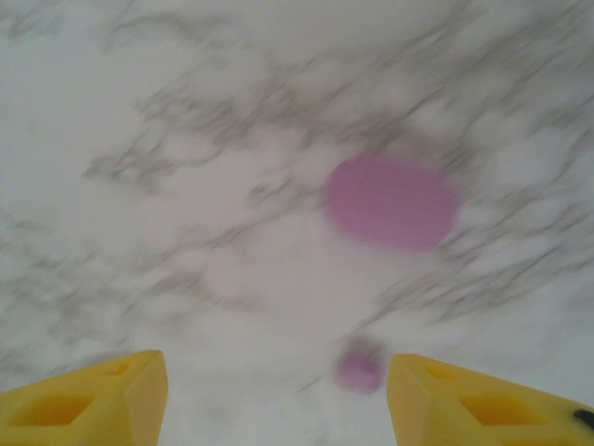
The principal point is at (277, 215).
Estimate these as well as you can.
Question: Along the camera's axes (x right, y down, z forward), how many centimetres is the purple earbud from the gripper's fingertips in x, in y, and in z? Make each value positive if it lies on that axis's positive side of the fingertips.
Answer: (4.0, 3.8, 9.3)

